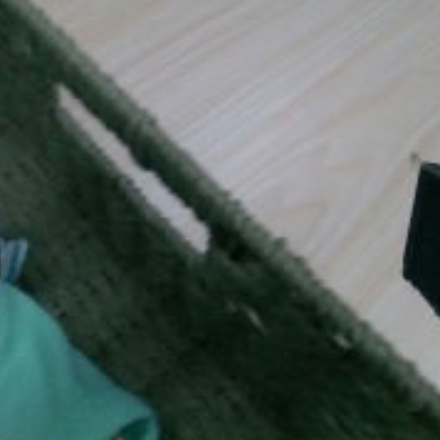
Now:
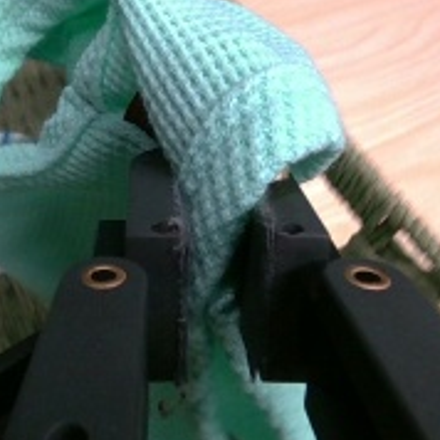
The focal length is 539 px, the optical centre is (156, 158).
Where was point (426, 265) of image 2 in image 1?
[272, 264]
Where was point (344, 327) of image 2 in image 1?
on the gripper
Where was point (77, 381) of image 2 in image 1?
on the gripper
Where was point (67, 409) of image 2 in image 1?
on the gripper
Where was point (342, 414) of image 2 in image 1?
on the gripper
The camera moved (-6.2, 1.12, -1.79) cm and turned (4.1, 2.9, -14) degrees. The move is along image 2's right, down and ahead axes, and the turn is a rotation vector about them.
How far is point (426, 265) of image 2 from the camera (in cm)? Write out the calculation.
Match in image 1: (272, 264)
Lens distortion: small
Without the rotation = (272, 264) rotated by (-4.1, -2.9, 14) degrees = (212, 325)
Parallax in x = 212 - 426 = -214 px
Pixels from centre = 212 - 156 = 56 px
Depth = (focal length * move right - pixels from centre * move ahead) / parallax = (539 * (-6.2) - 56 * (-1.79)) / (-214) = (-3341.8 - (-100.24)) / (-214) = -3241.56 / (-214) = 15.1 cm
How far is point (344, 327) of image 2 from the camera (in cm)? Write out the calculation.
Match in image 1: it moves with the camera, so can't triangulate
Depth by eye: about 6.4 cm
